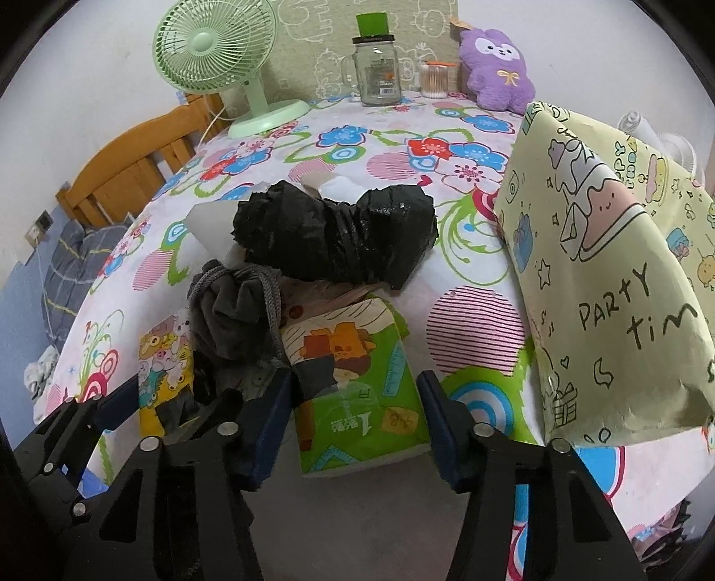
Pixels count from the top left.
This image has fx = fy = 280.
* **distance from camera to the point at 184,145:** 53.3 cm
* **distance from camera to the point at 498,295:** 14.8 cm
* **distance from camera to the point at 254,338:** 13.0 cm
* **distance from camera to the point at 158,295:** 19.5 cm
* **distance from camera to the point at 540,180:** 9.7 cm
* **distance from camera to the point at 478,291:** 15.1 cm
